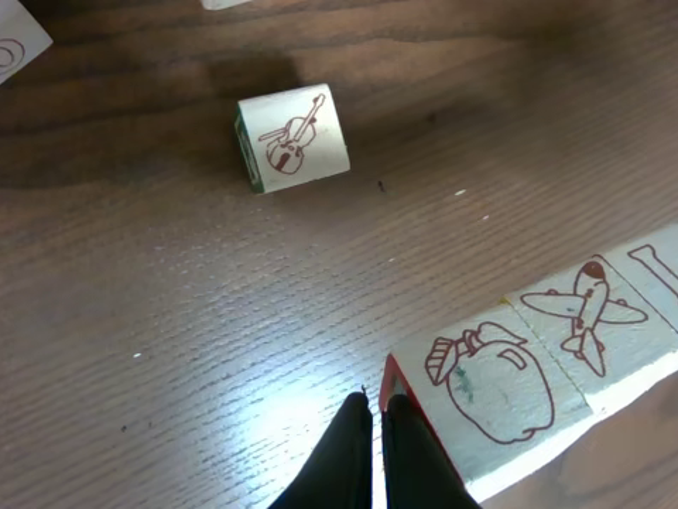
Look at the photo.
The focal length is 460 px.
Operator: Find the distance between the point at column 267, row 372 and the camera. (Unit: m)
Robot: 0.186
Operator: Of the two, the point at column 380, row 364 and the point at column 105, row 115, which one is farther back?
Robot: point at column 380, row 364
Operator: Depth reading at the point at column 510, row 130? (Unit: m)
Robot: 0.207
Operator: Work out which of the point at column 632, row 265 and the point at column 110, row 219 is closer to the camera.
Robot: point at column 632, row 265
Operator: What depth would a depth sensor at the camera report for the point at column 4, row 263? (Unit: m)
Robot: 0.158
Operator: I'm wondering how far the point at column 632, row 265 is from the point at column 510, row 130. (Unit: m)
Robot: 0.120
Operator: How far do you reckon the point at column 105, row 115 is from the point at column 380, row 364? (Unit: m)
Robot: 0.141
